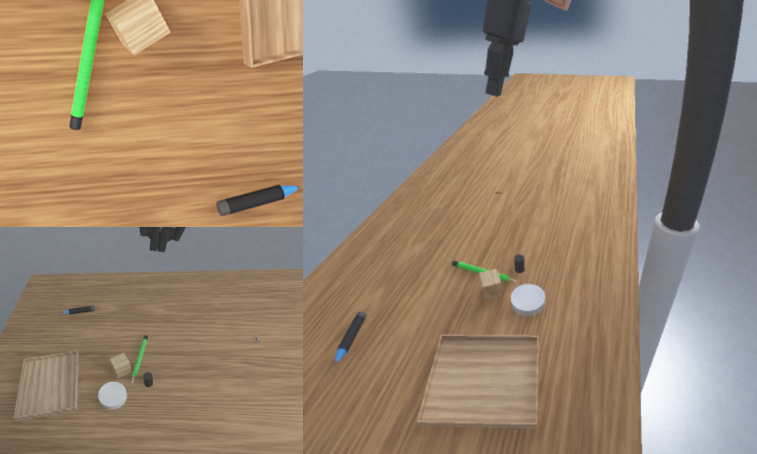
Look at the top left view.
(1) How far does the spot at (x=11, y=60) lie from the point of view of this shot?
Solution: 16.6in
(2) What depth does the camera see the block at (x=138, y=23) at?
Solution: 16.0in
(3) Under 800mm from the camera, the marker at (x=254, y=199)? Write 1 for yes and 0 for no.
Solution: 1
